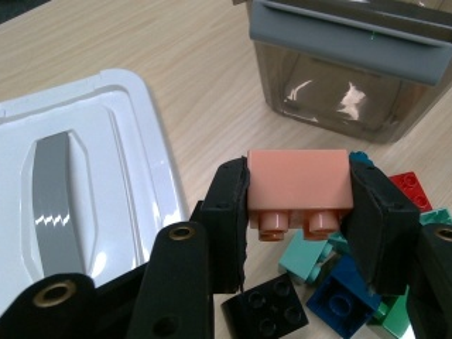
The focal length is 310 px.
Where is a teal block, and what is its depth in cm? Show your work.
Location: (305, 253)
Endpoints: (287, 248), (320, 265)
Size in the image = √((320 − 287)² + (265 − 248)²) = 37 px
True size ≈ 2.3 cm
Depth = focal length × true size / size in the image = 310 × 2.3 / 37 = 19.3 cm
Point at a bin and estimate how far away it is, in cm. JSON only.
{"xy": [362, 60], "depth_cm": 13.9}
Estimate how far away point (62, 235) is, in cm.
20.9
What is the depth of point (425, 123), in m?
0.263
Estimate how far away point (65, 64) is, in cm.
30.5
